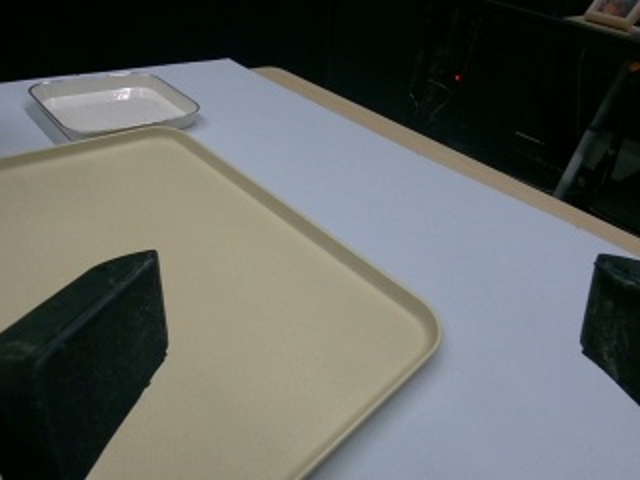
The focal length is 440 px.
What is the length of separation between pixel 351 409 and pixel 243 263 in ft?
0.456

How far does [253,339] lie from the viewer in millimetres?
275

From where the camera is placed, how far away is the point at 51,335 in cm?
6.1

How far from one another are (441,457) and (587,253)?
275 millimetres

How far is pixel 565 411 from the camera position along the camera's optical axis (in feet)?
0.844

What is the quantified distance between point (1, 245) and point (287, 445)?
252 millimetres

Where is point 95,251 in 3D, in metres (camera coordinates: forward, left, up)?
(0.322, 0.164, -0.008)

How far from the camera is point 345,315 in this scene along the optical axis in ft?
0.982

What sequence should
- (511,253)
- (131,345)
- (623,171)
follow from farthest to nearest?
(623,171) → (511,253) → (131,345)

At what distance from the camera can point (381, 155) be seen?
0.512 meters

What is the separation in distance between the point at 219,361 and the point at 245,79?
51.6 cm

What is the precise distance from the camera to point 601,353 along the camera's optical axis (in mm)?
81

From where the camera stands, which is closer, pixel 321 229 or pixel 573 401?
pixel 573 401

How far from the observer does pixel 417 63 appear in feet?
5.749

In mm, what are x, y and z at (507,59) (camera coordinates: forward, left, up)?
(1636, -719, 695)

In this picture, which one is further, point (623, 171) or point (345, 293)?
point (623, 171)

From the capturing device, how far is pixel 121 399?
0.076m

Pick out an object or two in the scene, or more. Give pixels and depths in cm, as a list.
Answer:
- small metal tray (115, 105): 53.3 cm
- beige tray (215, 263): 32.6 cm
